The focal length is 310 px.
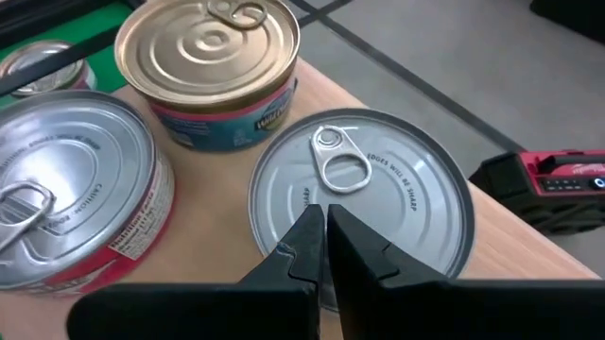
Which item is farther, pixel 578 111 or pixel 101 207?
pixel 578 111

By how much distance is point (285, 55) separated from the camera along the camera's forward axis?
141mm

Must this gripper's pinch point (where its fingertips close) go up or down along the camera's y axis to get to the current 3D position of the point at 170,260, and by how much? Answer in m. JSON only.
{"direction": "down", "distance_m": 0.022}

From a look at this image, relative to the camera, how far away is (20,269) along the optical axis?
3.94 inches

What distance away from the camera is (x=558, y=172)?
2.751 feet

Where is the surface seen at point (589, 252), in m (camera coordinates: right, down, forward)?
(1.027, 0.301, 1.082)

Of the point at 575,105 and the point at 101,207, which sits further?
the point at 575,105

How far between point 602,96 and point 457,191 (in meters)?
2.060

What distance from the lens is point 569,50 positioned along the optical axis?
67.07 inches

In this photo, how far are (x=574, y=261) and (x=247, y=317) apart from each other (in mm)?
168

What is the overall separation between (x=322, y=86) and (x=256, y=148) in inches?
2.30

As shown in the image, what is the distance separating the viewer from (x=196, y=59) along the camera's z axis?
0.139m

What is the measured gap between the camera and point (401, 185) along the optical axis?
121 mm

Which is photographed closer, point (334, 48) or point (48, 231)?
point (48, 231)

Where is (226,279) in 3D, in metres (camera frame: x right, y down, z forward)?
(-0.032, 0.047, 0.131)

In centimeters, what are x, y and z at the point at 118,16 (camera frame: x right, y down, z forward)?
(-26.6, -22.1, 44.5)

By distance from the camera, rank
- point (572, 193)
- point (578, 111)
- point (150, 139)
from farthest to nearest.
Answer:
point (578, 111)
point (572, 193)
point (150, 139)

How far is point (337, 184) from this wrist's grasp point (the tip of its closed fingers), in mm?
18

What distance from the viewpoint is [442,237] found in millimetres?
110

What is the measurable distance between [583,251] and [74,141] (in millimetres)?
1493

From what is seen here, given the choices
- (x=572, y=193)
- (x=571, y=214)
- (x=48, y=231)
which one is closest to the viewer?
(x=48, y=231)

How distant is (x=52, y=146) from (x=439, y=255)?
0.156 metres

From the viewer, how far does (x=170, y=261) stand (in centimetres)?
13.4

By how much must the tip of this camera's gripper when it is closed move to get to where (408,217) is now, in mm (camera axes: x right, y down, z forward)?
(30, 0, 5)

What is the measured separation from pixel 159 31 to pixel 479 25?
217.2cm

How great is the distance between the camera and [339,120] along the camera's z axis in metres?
0.135

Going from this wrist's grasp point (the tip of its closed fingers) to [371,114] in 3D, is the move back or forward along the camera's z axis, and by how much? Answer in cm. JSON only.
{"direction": "forward", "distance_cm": 2.6}
